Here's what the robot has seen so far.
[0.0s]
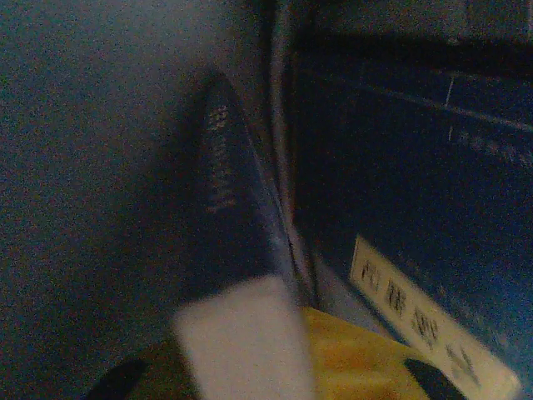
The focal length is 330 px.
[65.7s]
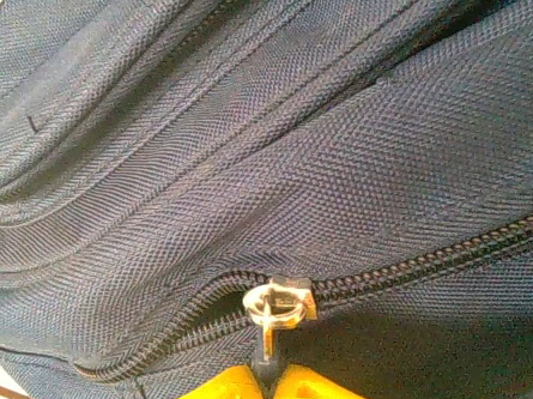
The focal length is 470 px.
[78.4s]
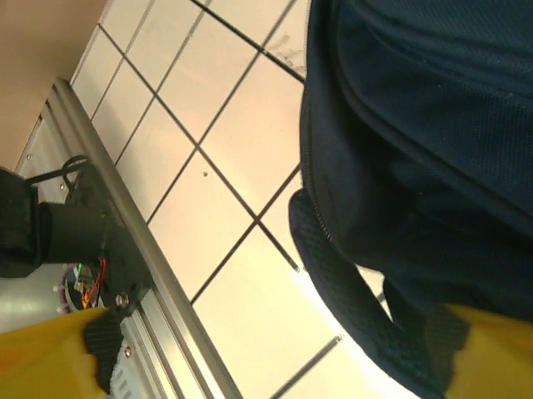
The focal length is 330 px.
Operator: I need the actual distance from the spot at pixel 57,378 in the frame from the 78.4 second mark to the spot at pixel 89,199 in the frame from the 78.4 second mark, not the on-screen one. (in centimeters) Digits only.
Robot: 36.0
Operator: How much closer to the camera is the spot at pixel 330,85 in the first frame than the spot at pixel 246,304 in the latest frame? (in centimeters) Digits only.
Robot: 8.5
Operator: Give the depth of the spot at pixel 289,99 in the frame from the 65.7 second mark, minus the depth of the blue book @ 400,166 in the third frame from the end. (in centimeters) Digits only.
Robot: -4.0
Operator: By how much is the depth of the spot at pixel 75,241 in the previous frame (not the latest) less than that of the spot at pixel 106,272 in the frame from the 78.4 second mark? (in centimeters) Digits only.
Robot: 23.9
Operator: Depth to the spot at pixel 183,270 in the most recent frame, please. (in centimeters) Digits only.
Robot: 29.3
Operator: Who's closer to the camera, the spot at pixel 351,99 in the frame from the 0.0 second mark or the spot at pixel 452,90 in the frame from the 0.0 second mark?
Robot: spot at pixel 452,90 in the frame from the 0.0 second mark
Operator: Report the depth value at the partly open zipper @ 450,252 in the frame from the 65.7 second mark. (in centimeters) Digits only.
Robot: 9.4
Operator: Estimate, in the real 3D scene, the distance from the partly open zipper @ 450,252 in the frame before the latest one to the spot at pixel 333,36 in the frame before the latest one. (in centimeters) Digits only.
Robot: 4.8
